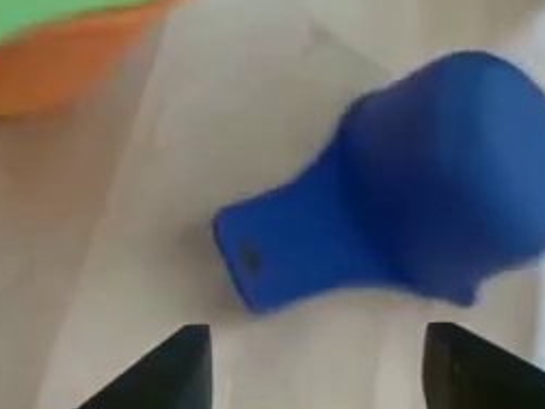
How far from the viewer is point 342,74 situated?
0.772ft

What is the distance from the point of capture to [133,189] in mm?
171

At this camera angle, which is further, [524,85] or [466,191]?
[524,85]

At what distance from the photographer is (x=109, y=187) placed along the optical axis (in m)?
0.167

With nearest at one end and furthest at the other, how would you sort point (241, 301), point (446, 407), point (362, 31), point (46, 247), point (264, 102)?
1. point (446, 407)
2. point (46, 247)
3. point (241, 301)
4. point (264, 102)
5. point (362, 31)

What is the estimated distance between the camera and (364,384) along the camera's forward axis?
195mm

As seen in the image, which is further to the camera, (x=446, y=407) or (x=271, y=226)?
(x=271, y=226)

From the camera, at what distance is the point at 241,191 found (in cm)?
19.2

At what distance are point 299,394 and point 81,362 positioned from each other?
0.197 ft

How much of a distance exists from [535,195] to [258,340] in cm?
8.7

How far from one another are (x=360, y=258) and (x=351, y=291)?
1.0cm

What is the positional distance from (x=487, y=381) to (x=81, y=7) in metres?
0.081

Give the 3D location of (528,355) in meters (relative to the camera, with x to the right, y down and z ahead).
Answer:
(0.089, 0.053, 0.245)

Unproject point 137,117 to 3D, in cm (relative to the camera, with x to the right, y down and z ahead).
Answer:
(-3.5, -2.2, 17.9)

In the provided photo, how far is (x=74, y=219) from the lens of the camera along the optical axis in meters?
0.159

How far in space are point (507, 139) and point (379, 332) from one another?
0.214 feet

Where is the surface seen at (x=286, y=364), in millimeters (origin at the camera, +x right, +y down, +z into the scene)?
(4, 42, 181)

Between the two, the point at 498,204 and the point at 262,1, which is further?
the point at 262,1

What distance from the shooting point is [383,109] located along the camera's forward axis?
8.38 inches

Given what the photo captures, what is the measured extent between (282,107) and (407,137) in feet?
0.127

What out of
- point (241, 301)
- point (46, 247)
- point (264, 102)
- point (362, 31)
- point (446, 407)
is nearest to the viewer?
point (446, 407)

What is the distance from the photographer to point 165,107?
0.186 meters

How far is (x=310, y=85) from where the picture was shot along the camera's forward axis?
0.223m
